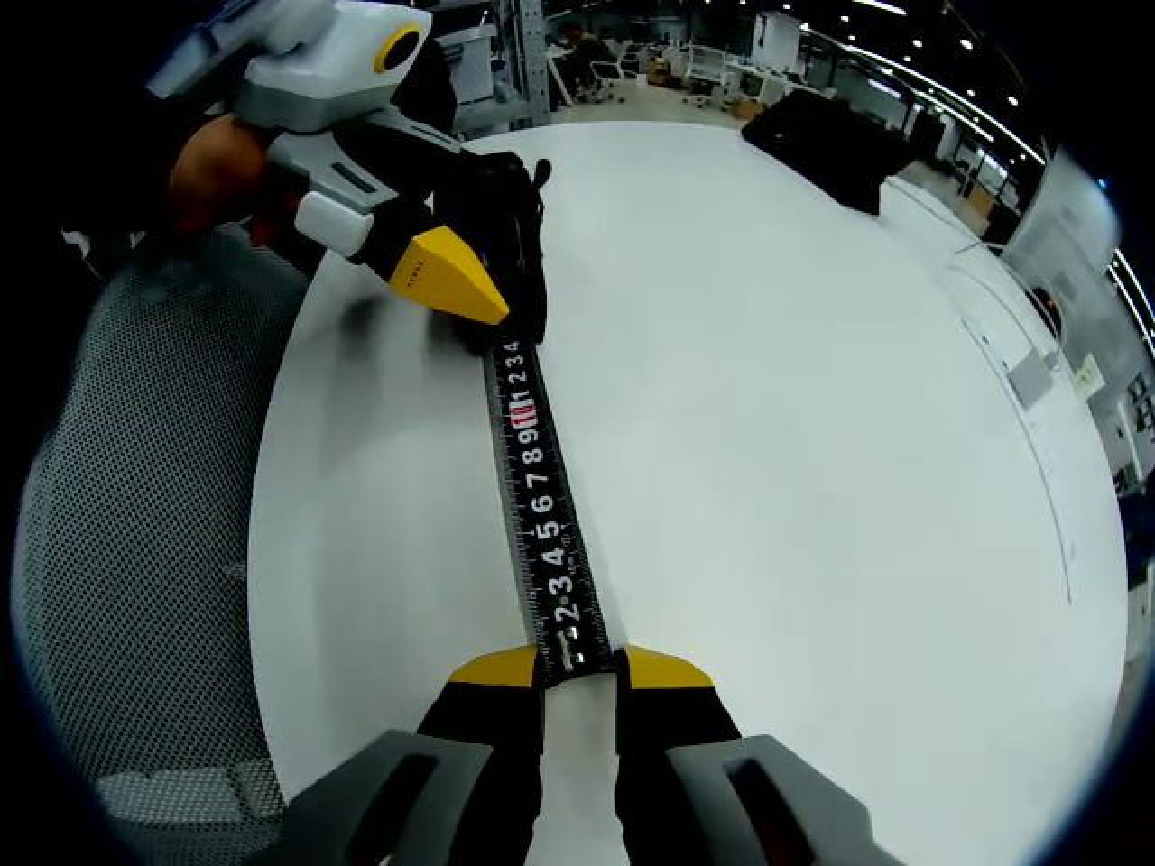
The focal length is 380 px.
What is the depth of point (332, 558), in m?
0.14
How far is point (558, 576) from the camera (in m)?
0.11
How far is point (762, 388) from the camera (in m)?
0.17
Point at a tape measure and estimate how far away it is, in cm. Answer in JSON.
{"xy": [560, 596], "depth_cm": 11.2}
